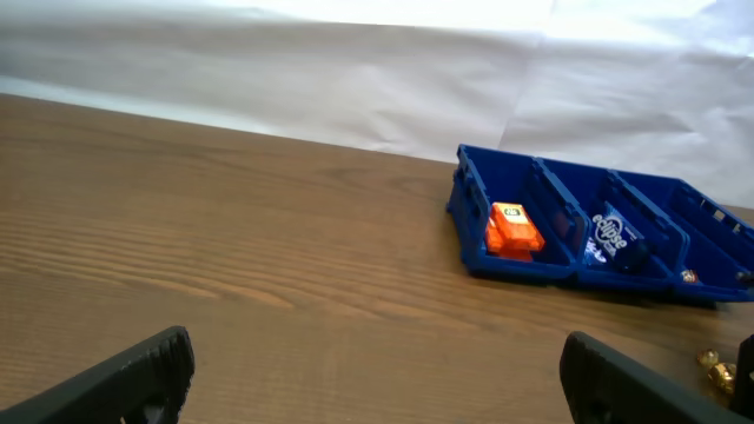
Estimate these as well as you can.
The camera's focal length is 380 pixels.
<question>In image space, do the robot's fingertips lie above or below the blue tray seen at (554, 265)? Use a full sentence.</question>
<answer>In the photo, the robot's fingertips are below the blue tray seen at (554, 265).</answer>
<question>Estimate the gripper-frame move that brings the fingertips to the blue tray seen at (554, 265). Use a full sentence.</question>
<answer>Shift 0.163 m to the right, 0.135 m down and 0.246 m forward.</answer>
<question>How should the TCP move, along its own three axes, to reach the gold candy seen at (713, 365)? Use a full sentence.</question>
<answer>It's 0.286 m to the right, 0.190 m down and 0.182 m forward in the gripper's frame.</answer>
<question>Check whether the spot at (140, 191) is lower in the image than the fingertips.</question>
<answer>No.</answer>
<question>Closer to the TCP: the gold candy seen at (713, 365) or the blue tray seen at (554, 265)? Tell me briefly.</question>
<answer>That would be the blue tray.</answer>
